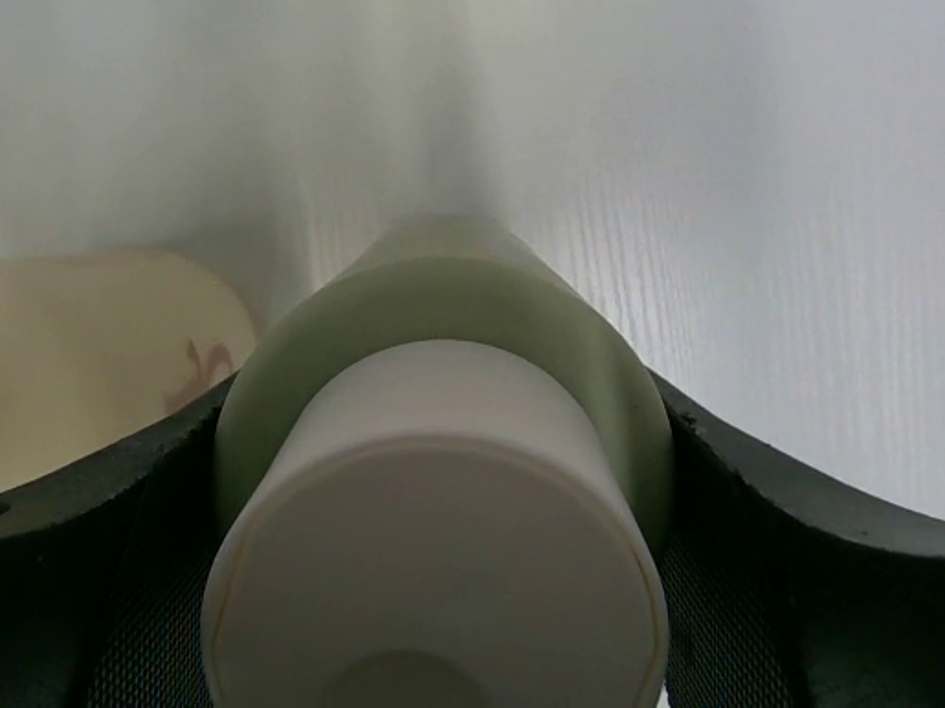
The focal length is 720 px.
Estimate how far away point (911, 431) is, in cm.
26.8
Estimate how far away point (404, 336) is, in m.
0.103
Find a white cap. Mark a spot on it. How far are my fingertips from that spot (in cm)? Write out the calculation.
Where the fingertips would meet: pixel (448, 371), depth ≈ 14.9 cm
White cap: pixel (435, 547), depth ≈ 7.4 cm
Ahead = object depth - fingertip depth = 7.4 - 14.9 = -7.5 cm
Right of the fingertips ≈ 0.1 cm
Down from the fingertips ≈ 0.8 cm
Distance = sqrt(ahead^2 + right^2 + down^2) = sqrt((-7.5)^2 + 0.1^2 + 0.8^2) = 7.5 cm
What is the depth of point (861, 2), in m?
0.258
